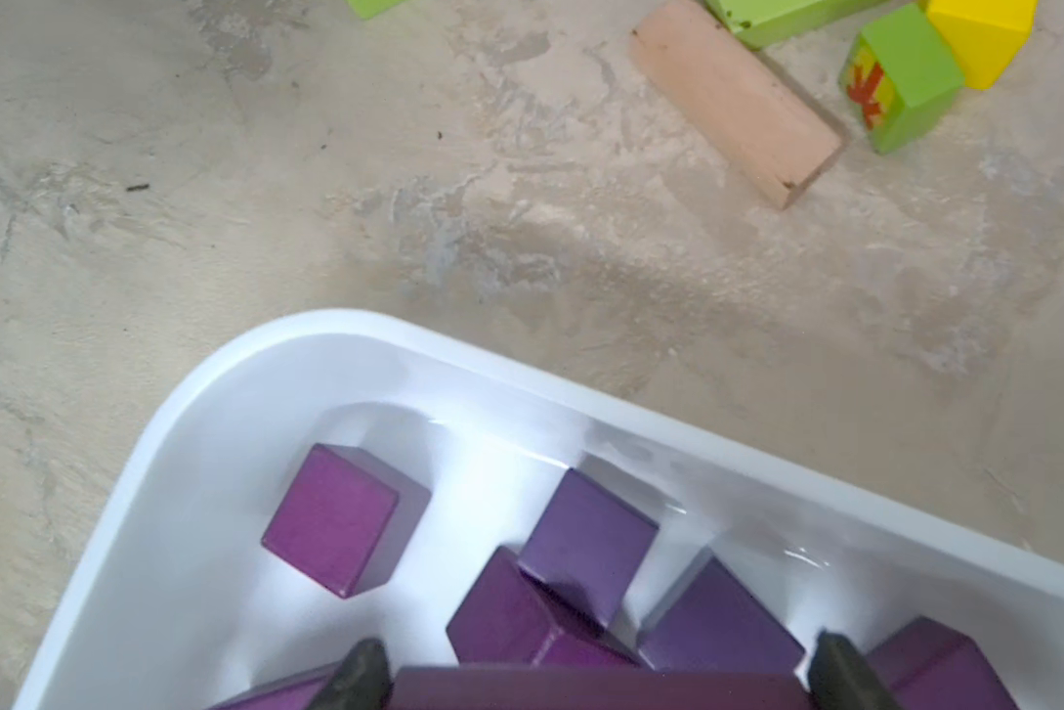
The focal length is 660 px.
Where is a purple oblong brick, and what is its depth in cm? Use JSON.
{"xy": [591, 537], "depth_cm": 18.4}
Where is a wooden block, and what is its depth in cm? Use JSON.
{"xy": [760, 126], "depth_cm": 21.0}
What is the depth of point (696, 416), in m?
0.206
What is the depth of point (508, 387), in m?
0.154
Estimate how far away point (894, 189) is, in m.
0.215
